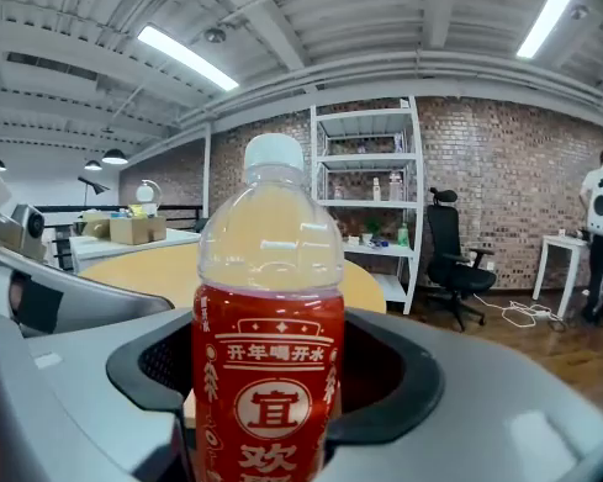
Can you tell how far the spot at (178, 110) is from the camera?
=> Roughly 2.516 metres.
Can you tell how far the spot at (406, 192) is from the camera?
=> Roughly 2.084 metres.
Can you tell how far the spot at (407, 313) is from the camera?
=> Roughly 1.706 metres.
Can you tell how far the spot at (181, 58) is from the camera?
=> Roughly 0.996 metres.
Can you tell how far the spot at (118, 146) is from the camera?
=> Roughly 3.347 metres.
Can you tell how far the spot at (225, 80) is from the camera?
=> Roughly 1.494 metres.
